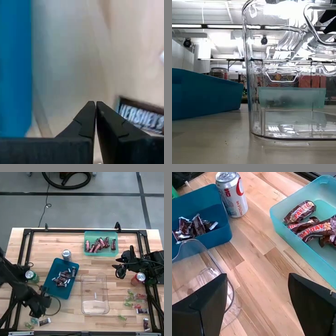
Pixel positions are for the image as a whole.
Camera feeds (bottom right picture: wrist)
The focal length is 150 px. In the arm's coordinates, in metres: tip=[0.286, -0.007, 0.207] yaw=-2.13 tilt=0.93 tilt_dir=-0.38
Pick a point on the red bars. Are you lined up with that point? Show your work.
Red bars: pixel (334, 229)
Spot straight below the gripper: (277, 319)
Gap right in the picture: about 0.137 m
Gap up in the picture: about 0.165 m
Picture right, in the arm's axes = (cos(yaw), sin(yaw)) = (cos(-2.13), sin(-2.13)) = (-0.531, -0.848)
Picture up, in the arm's axes = (-sin(yaw), cos(yaw)) = (0.848, -0.531)
Move = gap right * picture right + gap up * picture up = 0.137 * (-0.531, -0.848) + 0.165 * (0.848, -0.531) = (0.067, -0.204) m
Goal = tip + move = (0.286, -0.007) + (0.067, -0.204) = (0.353, -0.211) m
Distance to move = sqrt(0.067^2 + (-0.204)^2) = 0.215 m
Lined up (within 0.02 m)? 0.215 >= 0.02, so no
